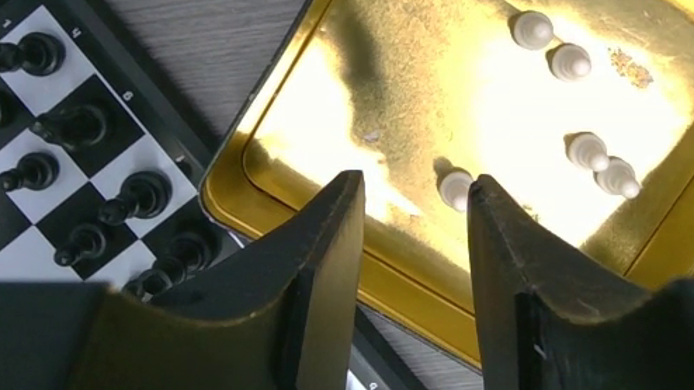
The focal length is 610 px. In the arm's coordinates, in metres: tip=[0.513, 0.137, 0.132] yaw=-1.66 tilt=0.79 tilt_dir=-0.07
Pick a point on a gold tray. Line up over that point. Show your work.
Gold tray: at (403, 94)
Where the gripper would land: (419, 133)
Gap right in the picture ≈ -0.006 m
Gap up in the picture ≈ 0.016 m
Picture right, in the arm's axes = (cos(yaw), sin(yaw)) = (cos(-1.66), sin(-1.66)) = (-0.089, -0.996)
Picture up, in the arm's axes = (-sin(yaw), cos(yaw)) = (0.996, -0.089)
Move = gap right × picture right + gap up × picture up = -0.006 × (-0.089, -0.996) + 0.016 × (0.996, -0.089) = (0.016, 0.005) m
New position = tip + move = (0.513, 0.137) + (0.016, 0.005) = (0.529, 0.142) m
Length of the move = √(0.016² + 0.005²) = 0.017 m
Lined up before the move (within 0.02 m)? 0.017 < 0.02, so yes
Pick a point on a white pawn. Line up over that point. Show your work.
White pawn: at (616, 178)
Where the gripper would land: (419, 133)
Gap right in the picture ≈ 0.080 m
Gap up in the picture ≈ -0.017 m
Picture right, in the arm's axes = (cos(yaw), sin(yaw)) = (cos(-1.66), sin(-1.66)) = (-0.089, -0.996)
Picture up, in the arm's axes = (-sin(yaw), cos(yaw)) = (0.996, -0.089)
Move = gap right × picture right + gap up × picture up = 0.080 × (-0.089, -0.996) + (-0.017) × (0.996, -0.089) = (-0.024, -0.078) m
New position = tip + move = (0.513, 0.137) + (-0.024, -0.078) = (0.489, 0.059) m
Length of the move = √((-0.024)² + (-0.078)²) = 0.082 m
Lined up before the move (within 0.02 m)? 0.082 ≥ 0.02, so no
